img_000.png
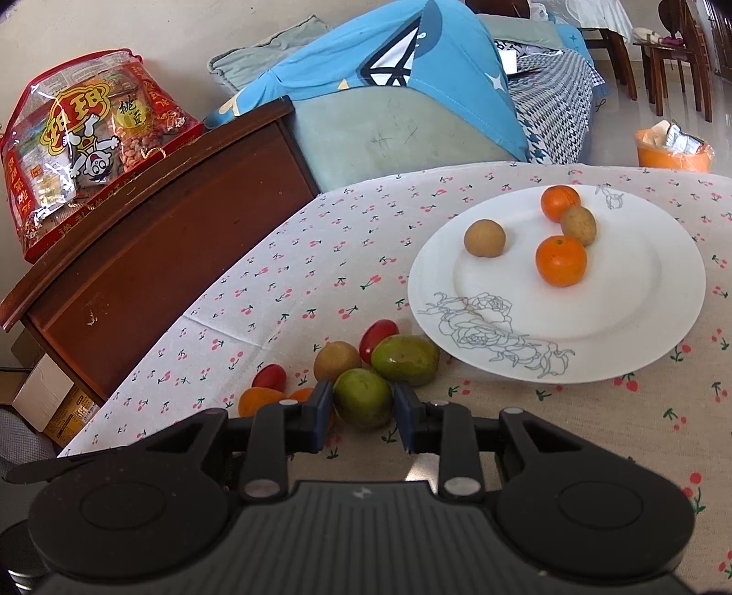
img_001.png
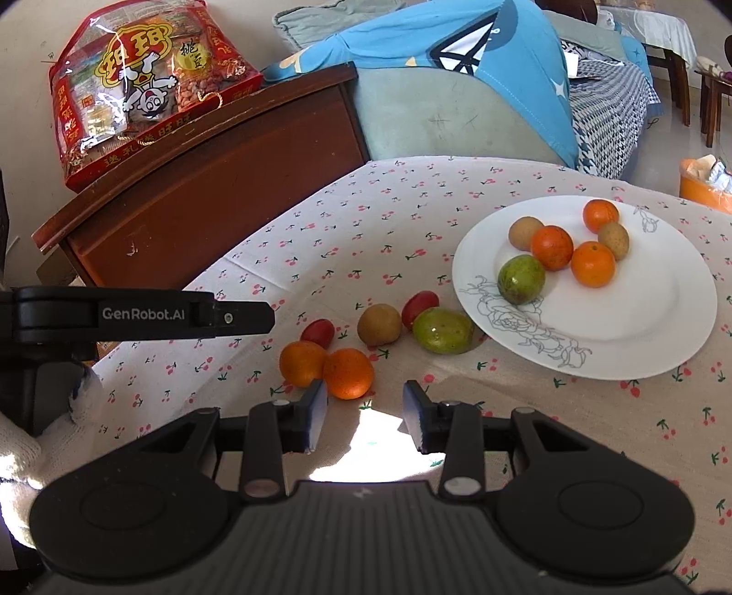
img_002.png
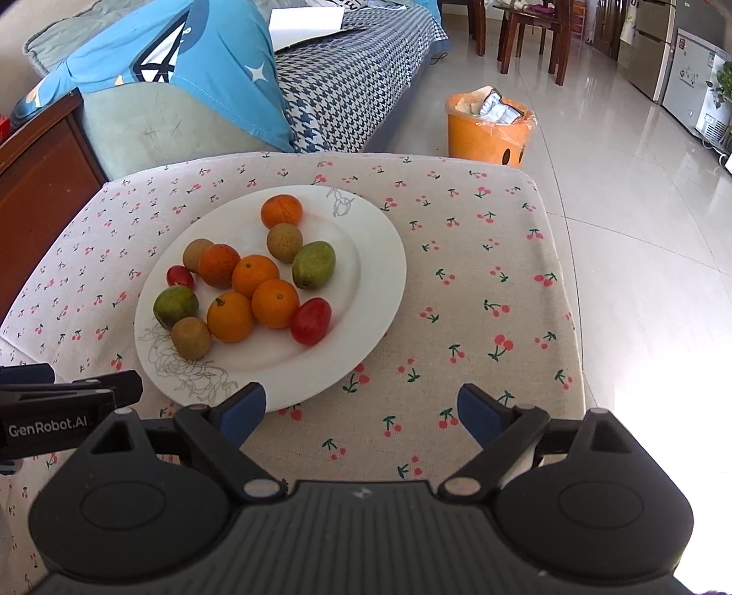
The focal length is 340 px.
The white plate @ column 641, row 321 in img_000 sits 13.1 centimeters from the camera.
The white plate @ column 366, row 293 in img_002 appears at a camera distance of 21.2 centimeters.
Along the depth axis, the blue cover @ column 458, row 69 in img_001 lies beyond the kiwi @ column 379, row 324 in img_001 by 10.9 centimeters.
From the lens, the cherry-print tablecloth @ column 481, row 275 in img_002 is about 22.4 centimeters away.
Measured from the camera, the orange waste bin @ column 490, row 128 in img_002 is 55.2 centimeters away.
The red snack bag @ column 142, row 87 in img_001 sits 38.5 centimeters from the camera.
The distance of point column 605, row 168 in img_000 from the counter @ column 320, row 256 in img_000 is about 31.7 centimeters.
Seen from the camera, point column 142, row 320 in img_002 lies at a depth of 21.6 centimeters.
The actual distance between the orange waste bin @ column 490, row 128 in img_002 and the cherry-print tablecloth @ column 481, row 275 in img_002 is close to 48.6 centimeters.
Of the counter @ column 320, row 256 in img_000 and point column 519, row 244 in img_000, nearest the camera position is point column 519, row 244 in img_000.
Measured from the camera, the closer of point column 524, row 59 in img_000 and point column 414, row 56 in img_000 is point column 414, row 56 in img_000.
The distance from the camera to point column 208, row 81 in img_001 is 45.3 centimeters.
